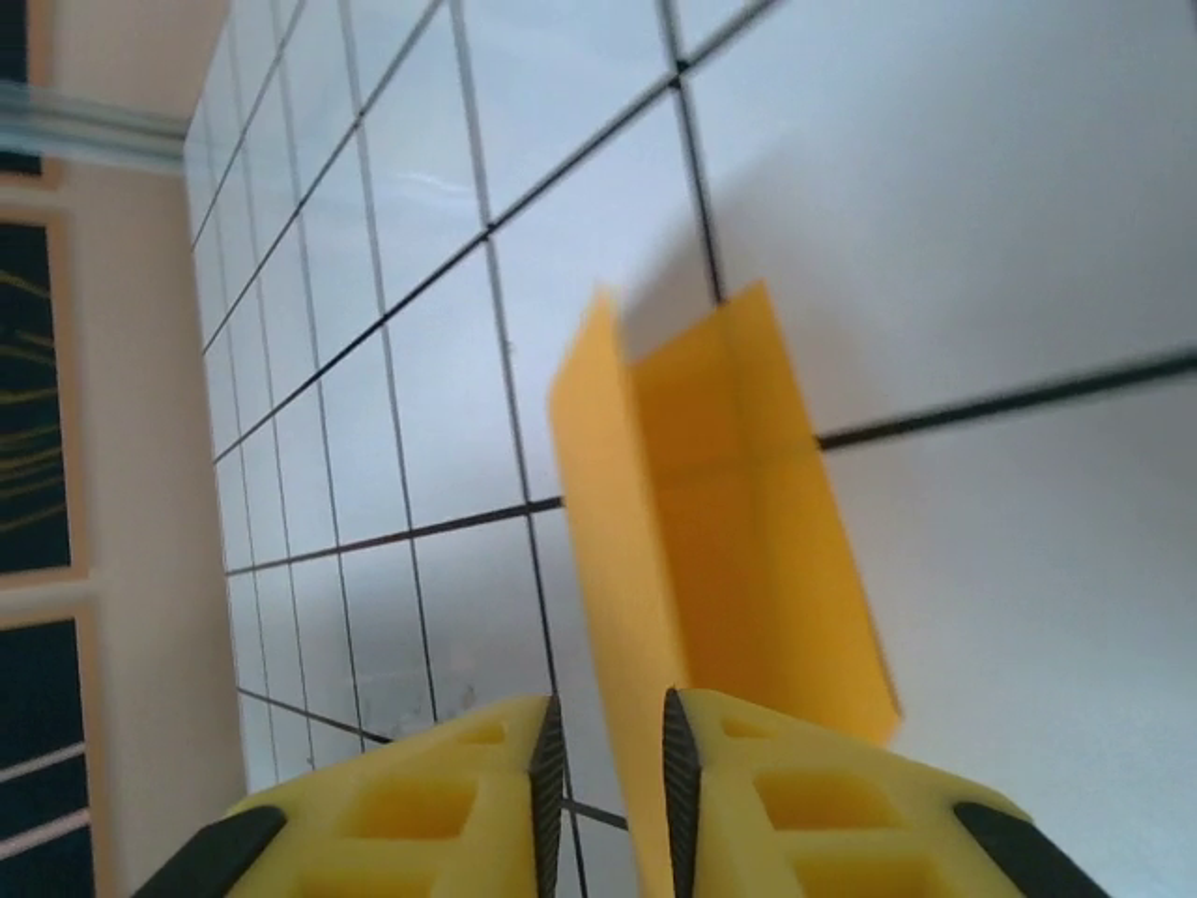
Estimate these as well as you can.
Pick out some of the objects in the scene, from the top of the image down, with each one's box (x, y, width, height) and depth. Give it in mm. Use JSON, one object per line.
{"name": "dark framed picture", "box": [0, 208, 88, 379], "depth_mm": 607}
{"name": "yellow folded paper", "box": [550, 284, 350, 612], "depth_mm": 189}
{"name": "dark framed picture", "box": [0, 606, 112, 292], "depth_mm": 583}

